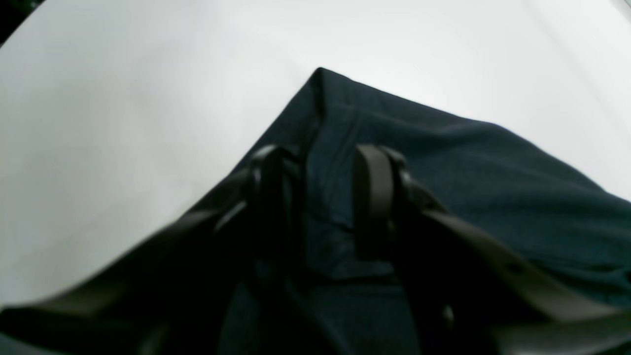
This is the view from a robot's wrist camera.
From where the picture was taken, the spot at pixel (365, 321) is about 12.8 cm away.
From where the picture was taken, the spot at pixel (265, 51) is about 18.1 cm away.
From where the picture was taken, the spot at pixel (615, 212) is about 18.0 cm away.
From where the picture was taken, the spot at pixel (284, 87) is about 17.5 cm away.
